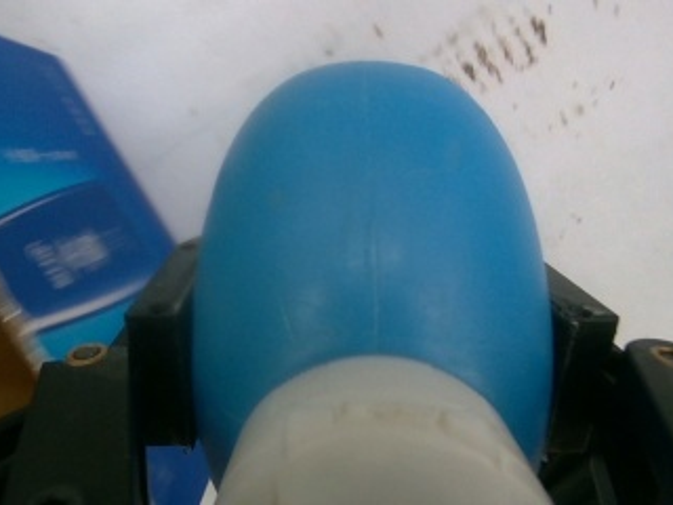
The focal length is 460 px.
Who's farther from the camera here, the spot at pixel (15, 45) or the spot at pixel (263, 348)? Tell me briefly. The spot at pixel (15, 45), by depth.
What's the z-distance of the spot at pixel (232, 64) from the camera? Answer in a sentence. I'd estimate 28.2 cm.
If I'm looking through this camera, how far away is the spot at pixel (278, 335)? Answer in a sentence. It's about 6.6 cm away.
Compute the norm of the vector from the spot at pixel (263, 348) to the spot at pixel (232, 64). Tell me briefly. About 25.9 cm apart.
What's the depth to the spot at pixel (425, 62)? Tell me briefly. About 28.4 cm.
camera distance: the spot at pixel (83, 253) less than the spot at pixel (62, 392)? No.
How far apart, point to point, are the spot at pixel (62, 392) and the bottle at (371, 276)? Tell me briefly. About 4.6 cm, straight-line.
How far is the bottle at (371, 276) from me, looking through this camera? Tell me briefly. Around 6.6 cm.
